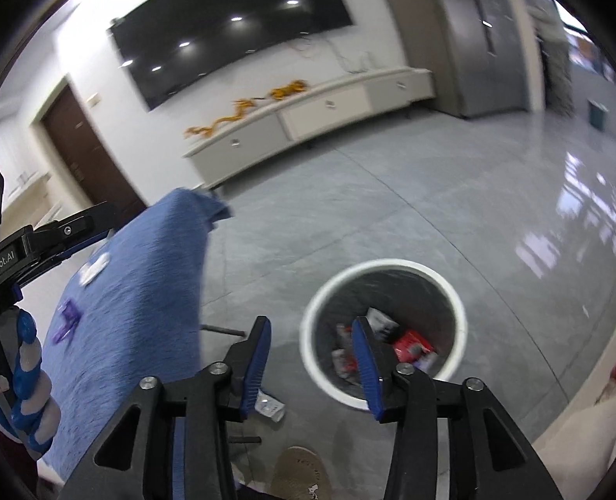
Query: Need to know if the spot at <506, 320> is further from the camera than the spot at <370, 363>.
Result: Yes.
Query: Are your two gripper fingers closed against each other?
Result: No
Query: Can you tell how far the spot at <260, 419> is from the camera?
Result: Approx. 501 millimetres.
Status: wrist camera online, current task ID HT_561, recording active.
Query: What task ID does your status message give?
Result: HT_561
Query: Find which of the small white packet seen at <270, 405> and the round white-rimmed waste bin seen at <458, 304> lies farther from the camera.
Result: The small white packet.
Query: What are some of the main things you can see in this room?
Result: A wall-mounted TV, a long low cabinet, a door, a round bin and a blue cloth
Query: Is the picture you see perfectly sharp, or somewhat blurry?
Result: Somewhat blurry
